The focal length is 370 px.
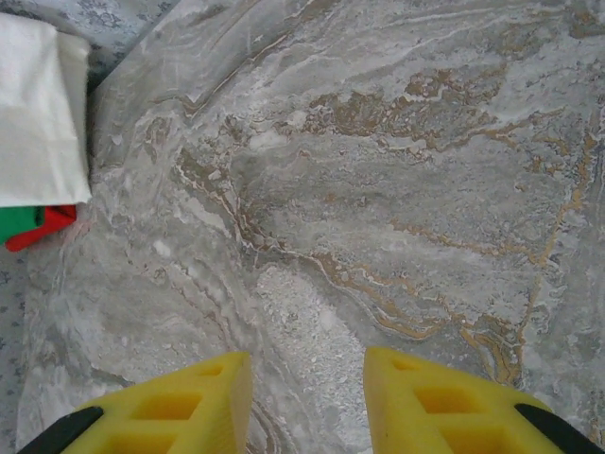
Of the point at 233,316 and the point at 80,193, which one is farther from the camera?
the point at 80,193

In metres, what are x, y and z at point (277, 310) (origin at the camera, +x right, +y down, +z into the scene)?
(-0.018, 0.056, 0.249)

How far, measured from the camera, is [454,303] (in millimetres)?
177

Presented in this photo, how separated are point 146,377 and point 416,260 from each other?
11.30 inches

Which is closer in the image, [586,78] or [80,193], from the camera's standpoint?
[586,78]

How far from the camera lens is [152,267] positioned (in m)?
0.357

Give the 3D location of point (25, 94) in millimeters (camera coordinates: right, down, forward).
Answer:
(-325, -155, 426)

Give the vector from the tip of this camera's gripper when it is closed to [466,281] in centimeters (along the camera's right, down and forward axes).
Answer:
(7.6, -1.0, 8.1)

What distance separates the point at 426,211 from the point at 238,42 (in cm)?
22.2

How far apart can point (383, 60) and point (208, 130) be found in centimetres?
16.8

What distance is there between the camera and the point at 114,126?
449 mm

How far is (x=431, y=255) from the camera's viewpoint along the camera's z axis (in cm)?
18.6

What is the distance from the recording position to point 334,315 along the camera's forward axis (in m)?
0.219

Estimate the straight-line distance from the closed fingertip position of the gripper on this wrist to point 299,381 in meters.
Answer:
0.150

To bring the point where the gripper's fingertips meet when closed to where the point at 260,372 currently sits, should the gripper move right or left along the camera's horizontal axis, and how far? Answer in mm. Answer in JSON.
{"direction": "left", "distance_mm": 31}

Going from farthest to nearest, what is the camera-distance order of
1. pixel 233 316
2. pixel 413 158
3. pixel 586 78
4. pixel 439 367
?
pixel 233 316 → pixel 413 158 → pixel 586 78 → pixel 439 367

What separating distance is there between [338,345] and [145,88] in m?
0.355

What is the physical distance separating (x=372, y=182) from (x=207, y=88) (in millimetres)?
199

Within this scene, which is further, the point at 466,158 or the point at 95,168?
the point at 95,168

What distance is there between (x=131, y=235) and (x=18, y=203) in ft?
0.549

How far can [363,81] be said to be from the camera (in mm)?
223

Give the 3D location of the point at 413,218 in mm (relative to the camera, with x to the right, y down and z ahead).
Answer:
(58, -5, 194)

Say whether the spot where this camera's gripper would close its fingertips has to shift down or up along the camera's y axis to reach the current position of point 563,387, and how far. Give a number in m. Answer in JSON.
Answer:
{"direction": "down", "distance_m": 0.029}

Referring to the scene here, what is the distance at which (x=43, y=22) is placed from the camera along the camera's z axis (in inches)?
16.68

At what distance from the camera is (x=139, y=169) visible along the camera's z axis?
1.298 feet

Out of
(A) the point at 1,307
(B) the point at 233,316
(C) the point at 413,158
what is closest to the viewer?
(C) the point at 413,158

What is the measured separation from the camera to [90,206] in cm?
47.4
